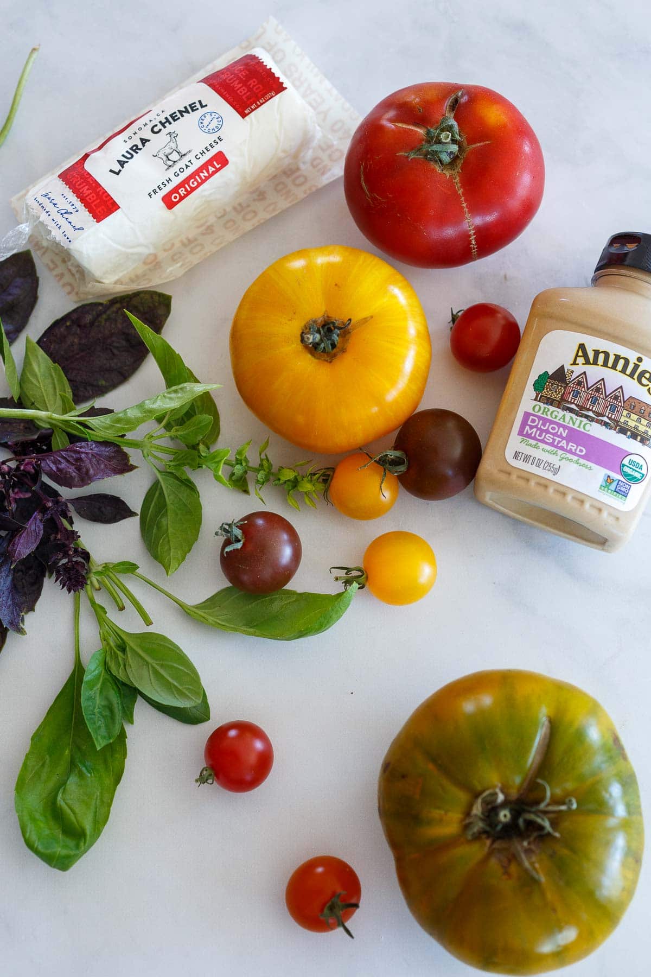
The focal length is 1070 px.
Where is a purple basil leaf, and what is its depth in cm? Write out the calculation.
Position in the image: (103, 341)
Edge pixels: (63, 369), (168, 295)
Size in pixels = sqrt((168 - 63)**2 + (369 - 295)**2) = 128 px
Actual size ~ 5.9 cm
Depth = focal length * actual size / size in pixels = 1070 * 5.9 / 128 = 49.3 cm
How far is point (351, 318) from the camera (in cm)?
44.1
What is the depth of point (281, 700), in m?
0.470
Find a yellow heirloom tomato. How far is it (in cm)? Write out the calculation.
Position in the image: (330, 349)
Edge pixels: (306, 249), (353, 446)
Size in pixels = sqrt((353 - 306)**2 + (446 - 249)**2) = 203 px
Actual size ~ 8.4 cm
Depth = focal length * actual size / size in pixels = 1070 * 8.4 / 203 = 44.3 cm
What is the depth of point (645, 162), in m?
0.510
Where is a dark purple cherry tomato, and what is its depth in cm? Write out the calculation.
Position in the image: (438, 454)
Edge pixels: (436, 498), (439, 410)
Size in pixels = sqrt((439 - 436)**2 + (498 - 410)**2) = 88 px
Actual size ~ 3.8 cm
Depth = focal length * actual size / size in pixels = 1070 * 3.8 / 88 = 46.2 cm
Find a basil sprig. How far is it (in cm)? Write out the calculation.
Position in the image: (66, 779)
Edge pixels: (57, 867), (78, 597)
Size in pixels = sqrt((78 - 57)**2 + (867 - 597)**2) = 271 px
Actual size ~ 11.4 cm
Depth = focal length * actual size / size in pixels = 1070 * 11.4 / 271 = 45.0 cm
